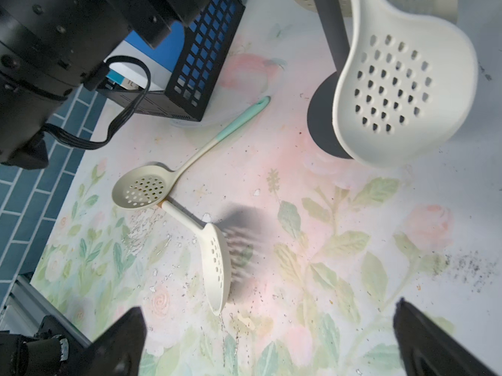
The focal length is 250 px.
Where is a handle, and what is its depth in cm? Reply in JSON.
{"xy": [260, 105], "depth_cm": 43.4}
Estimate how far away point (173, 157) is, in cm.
50.4
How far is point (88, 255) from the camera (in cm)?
53.6
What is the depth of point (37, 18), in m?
0.102
